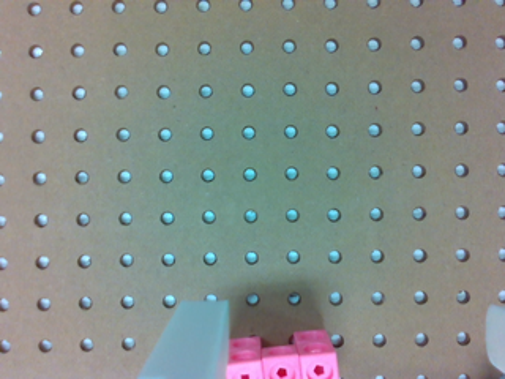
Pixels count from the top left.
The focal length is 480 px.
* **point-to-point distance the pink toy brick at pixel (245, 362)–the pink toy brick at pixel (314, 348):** 3.9 centimetres
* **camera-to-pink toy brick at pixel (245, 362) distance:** 25.5 centimetres
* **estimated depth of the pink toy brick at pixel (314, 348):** 26.4 centimetres
